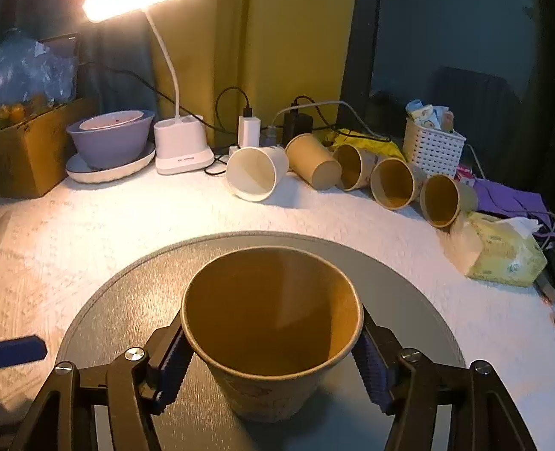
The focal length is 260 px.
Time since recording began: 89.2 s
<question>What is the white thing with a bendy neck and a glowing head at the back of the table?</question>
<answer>Lamp</answer>
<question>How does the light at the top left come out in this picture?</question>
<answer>Very bright and overexposed</answer>
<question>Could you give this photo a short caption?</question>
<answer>Robot gripper around a brown cup</answer>
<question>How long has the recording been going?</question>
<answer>89.2 seconds</answer>
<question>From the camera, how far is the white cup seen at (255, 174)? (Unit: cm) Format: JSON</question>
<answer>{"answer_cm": 34.1}</answer>
